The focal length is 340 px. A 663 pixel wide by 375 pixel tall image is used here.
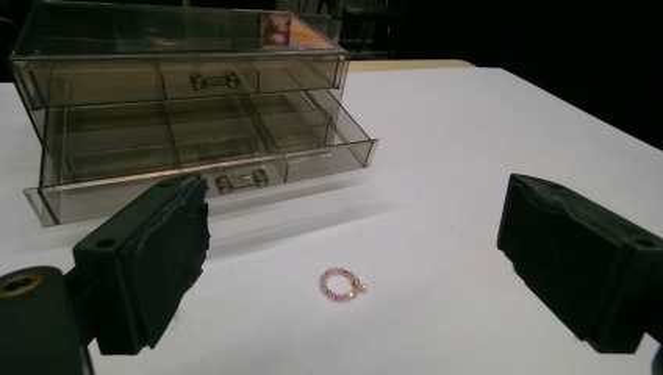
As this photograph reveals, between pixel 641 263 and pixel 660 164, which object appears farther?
pixel 660 164

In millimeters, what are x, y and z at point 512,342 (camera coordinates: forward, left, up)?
(224, -120, -103)

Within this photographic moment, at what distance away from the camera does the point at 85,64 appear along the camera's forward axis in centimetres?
21.4

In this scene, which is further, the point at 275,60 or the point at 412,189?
the point at 412,189

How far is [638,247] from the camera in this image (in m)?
0.061

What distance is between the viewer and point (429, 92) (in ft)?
1.720

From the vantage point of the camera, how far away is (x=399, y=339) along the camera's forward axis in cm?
21.3

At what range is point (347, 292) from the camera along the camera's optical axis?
0.763 feet

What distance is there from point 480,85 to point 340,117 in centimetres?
40.2

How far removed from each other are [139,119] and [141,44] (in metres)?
0.088

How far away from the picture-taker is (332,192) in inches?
12.24

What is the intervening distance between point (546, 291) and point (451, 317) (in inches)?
6.61

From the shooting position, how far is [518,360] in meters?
0.215

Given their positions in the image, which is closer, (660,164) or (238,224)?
(238,224)

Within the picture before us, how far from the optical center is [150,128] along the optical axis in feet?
0.883

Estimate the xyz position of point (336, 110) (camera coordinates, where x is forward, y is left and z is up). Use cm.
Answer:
(31.0, -0.5, 7.1)

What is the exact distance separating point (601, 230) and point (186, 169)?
206mm

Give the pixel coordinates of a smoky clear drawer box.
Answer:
(180, 117)
